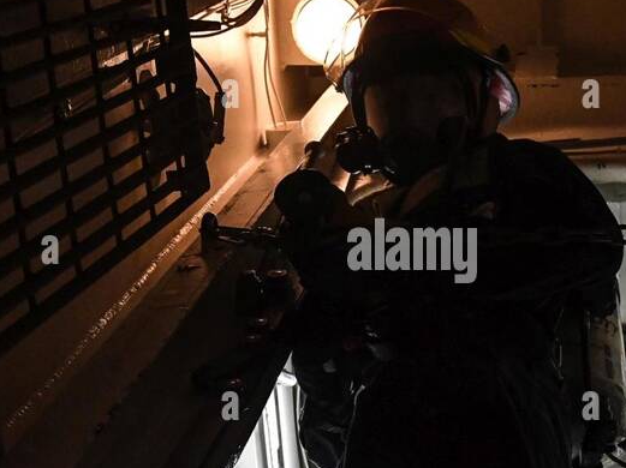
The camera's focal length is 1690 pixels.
Operator: How long is the gas mask from one end to the other? A rough figure will do.
Robot: 0.3 metres
Operator: Estimate the camera's range to the gas mask.
[A] 0.7 metres
[B] 5.3 metres
[C] 2.7 metres
[D] 1.3 metres
Robot: [C]
Operator: Find the distance between the gas mask seen at <413, 123> and the helmet seen at <413, 36>. A rough figure will do.
Robot: 0.2 metres
Operator: What's the distance to the helmet from the camera position?
[A] 2.8 metres
[B] 1.6 metres
Robot: [A]
